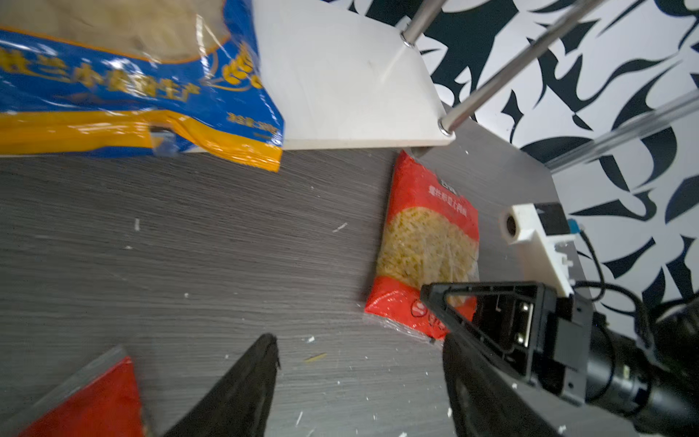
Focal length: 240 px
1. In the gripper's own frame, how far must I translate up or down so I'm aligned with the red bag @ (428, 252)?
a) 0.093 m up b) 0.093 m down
b)
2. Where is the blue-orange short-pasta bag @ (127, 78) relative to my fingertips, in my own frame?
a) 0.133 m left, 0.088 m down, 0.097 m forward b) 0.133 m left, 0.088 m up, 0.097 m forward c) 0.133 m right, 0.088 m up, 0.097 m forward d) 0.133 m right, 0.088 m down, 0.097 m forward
b)
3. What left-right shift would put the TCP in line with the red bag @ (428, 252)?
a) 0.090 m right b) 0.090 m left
a)
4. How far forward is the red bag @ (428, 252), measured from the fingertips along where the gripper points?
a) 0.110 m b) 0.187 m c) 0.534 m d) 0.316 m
b)
